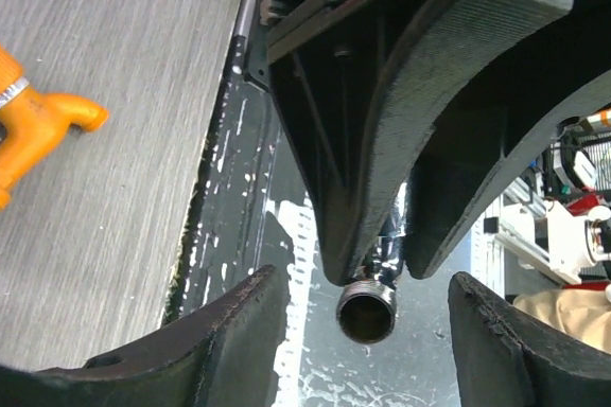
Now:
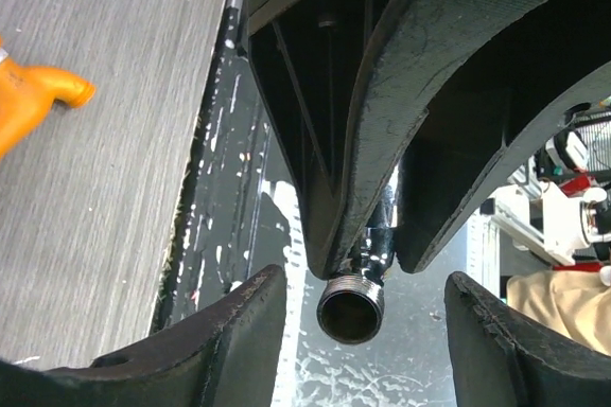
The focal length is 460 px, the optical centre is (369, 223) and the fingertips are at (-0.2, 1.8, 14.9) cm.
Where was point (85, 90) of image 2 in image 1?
[99, 115]
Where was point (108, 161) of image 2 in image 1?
[119, 182]
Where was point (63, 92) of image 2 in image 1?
[78, 117]
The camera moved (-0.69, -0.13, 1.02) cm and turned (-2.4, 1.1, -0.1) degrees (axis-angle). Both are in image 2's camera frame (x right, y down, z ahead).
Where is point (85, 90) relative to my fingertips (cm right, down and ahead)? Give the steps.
In image 1: (99, 115)
Lens distortion: small
With the camera's turn undone = (99, 115) rotated by (2.4, -1.1, 0.1) degrees = (84, 93)
Parallax in y = 93 - 90 = 3 px, too small to triangulate
Estimated depth ~ 28.8 cm
Right of the camera ~ -18.0 cm
Down from the camera ~ -8.4 cm
Offset = (right, down, depth) - fingertips = (-18.0, -8.4, 28.8) - (-0.2, 1.8, 14.9) = (-17.8, -10.2, 13.9) cm
Between the fingers? no
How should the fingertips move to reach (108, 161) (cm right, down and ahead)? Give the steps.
In image 1: (119, 182)
Lens distortion: small
With the camera's turn undone = (119, 182) rotated by (2.4, -1.1, 0.1) degrees = (106, 161)
Parallax in x = 106 - 108 = -2 px, too small to triangulate
Estimated depth ~ 31.1 cm
Right of the camera ~ -17.8 cm
Down from the camera ~ -4.2 cm
Offset = (right, down, depth) - fingertips = (-17.8, -4.2, 31.1) - (-0.2, 1.8, 14.9) = (-17.6, -6.0, 16.2) cm
Between the fingers? no
